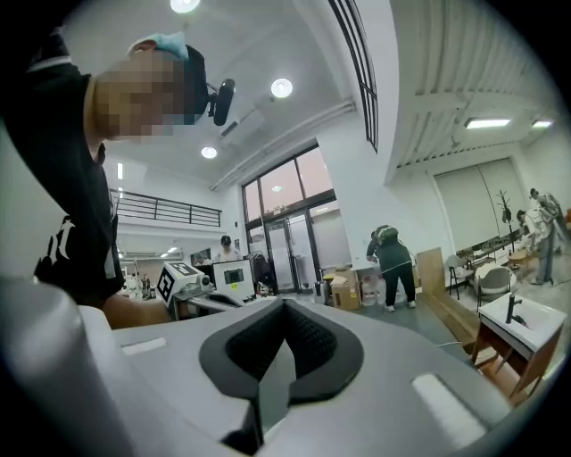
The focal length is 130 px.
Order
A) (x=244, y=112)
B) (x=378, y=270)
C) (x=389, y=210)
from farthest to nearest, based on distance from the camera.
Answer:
(x=244, y=112), (x=389, y=210), (x=378, y=270)

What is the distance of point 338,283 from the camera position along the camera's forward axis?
2554 millimetres

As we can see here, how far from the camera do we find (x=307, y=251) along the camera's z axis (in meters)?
3.91

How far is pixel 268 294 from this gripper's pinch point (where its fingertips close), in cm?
449.8

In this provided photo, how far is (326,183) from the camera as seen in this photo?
3.69 meters

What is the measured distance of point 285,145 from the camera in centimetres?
406.5

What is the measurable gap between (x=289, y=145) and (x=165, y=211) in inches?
184.69

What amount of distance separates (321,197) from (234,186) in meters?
3.76

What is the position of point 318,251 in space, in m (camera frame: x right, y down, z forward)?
(0.948, 0.542, 3.731)

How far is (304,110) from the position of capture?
3308 millimetres

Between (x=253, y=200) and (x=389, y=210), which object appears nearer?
(x=389, y=210)

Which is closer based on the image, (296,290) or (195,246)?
(296,290)

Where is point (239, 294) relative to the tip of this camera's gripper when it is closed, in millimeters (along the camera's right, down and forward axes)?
(-487, 616, 1237)

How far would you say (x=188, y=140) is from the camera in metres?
3.41

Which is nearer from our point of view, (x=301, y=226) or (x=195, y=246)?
(x=301, y=226)

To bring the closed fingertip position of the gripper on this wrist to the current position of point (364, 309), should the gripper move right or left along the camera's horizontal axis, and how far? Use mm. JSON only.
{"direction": "right", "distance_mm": 1475}

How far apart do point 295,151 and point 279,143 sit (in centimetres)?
59.3

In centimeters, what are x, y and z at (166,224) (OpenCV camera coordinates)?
(-380.8, -24.6, 350.1)

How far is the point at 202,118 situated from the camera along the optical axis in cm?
291.3

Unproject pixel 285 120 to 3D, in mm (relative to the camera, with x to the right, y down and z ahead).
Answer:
(18, -3613, 3661)

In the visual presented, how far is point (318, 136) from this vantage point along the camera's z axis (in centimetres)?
357.0

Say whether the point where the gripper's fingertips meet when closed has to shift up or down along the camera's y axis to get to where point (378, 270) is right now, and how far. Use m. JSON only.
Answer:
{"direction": "down", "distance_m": 0.693}

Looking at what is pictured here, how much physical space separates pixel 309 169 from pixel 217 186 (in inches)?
153.10

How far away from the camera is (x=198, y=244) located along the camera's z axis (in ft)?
16.48

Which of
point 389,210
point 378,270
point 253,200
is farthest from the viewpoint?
point 253,200

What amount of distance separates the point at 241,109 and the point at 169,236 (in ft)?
14.67

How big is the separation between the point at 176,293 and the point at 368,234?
334.8 centimetres
